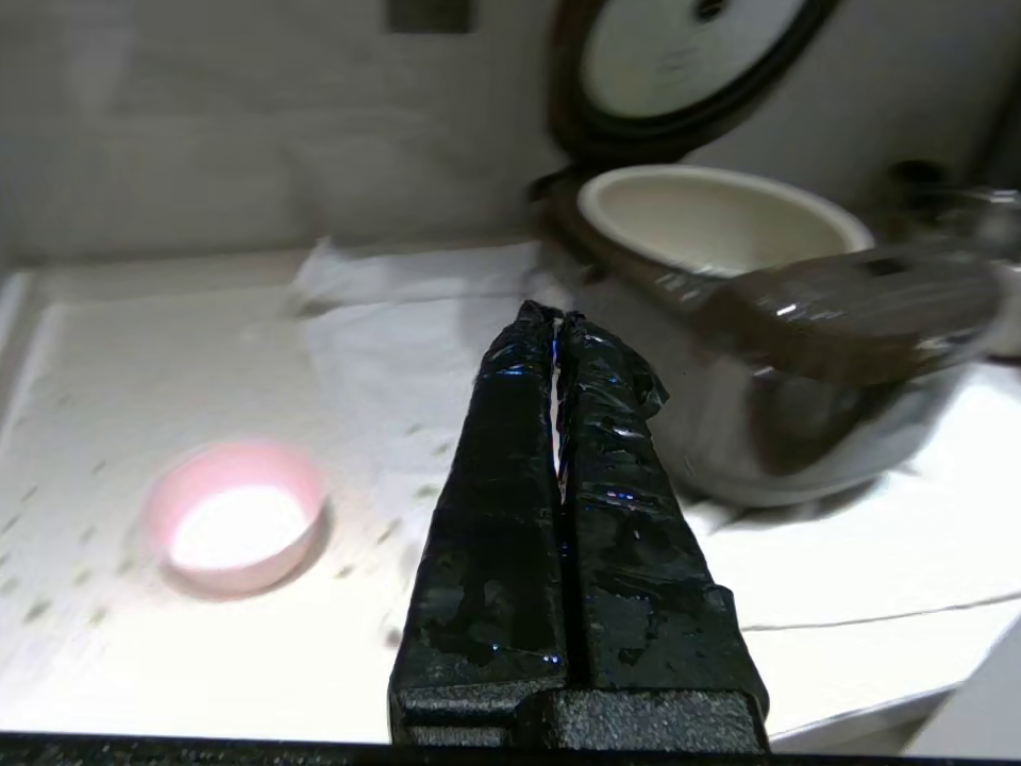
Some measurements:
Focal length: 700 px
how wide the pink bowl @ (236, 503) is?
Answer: 113 mm.
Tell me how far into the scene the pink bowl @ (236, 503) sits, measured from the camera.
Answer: 510 mm.
